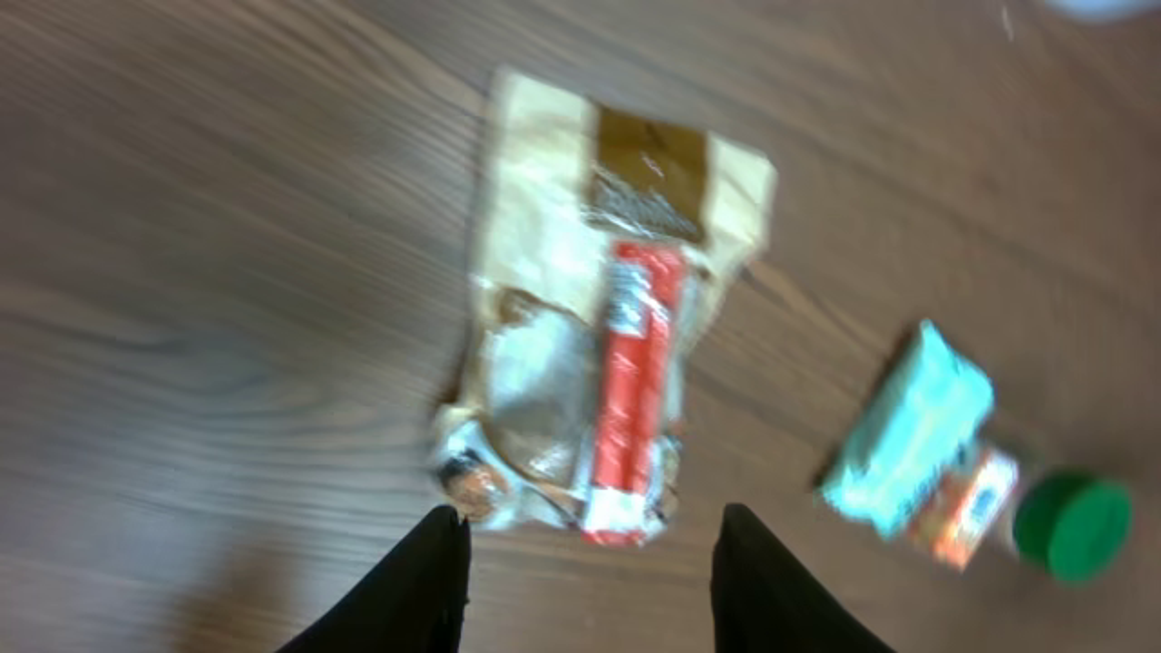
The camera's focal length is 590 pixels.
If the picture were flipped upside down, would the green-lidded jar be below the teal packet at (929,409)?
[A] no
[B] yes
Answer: [A]
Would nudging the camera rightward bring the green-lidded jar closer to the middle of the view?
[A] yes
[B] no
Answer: [A]
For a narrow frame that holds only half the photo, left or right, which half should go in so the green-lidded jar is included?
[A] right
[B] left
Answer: [A]
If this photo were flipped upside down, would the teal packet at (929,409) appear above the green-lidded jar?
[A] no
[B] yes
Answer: [A]
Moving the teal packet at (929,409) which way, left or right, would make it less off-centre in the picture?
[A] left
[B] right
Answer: [A]
